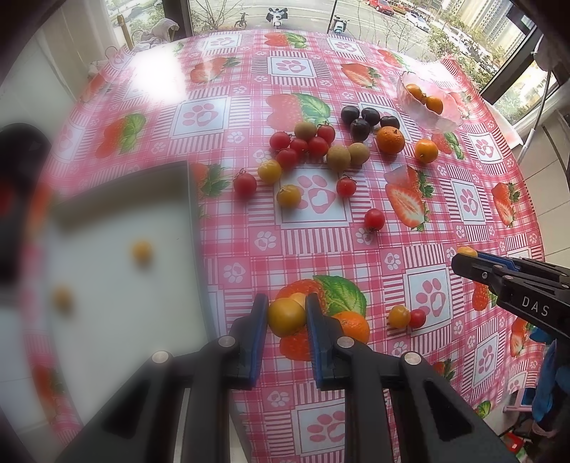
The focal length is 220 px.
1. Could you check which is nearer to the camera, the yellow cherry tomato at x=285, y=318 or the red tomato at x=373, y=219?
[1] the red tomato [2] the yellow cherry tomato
[2] the yellow cherry tomato
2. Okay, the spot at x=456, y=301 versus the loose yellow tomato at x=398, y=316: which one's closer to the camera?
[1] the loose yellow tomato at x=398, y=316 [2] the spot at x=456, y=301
[1] the loose yellow tomato at x=398, y=316
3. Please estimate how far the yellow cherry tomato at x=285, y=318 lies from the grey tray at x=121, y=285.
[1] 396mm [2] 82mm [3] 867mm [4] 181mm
[4] 181mm
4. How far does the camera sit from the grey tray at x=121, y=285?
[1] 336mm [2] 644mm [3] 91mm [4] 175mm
[4] 175mm
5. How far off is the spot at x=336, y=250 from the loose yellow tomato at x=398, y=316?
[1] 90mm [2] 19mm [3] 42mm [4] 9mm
[1] 90mm
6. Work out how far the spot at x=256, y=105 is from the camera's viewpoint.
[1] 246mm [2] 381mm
[1] 246mm
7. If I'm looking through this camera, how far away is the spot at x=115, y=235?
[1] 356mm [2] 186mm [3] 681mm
[2] 186mm
